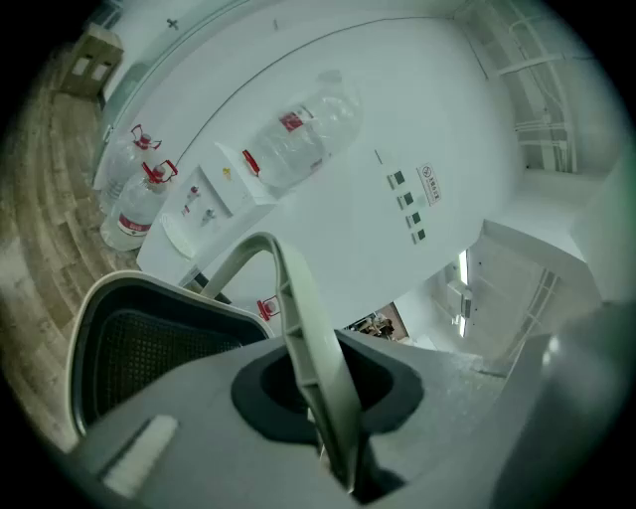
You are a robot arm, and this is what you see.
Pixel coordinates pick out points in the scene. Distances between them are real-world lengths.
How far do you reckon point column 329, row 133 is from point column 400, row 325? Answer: 565.9 centimetres
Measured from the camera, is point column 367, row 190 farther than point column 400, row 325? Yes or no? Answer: no
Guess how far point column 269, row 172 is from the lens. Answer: 47.7 centimetres
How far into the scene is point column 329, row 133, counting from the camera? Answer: 41.9 centimetres
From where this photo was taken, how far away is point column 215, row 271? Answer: 84.1 centimetres
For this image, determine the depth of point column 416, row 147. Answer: 63.1 centimetres
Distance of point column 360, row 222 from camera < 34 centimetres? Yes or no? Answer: no
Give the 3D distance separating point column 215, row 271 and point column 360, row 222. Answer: 93.2 centimetres
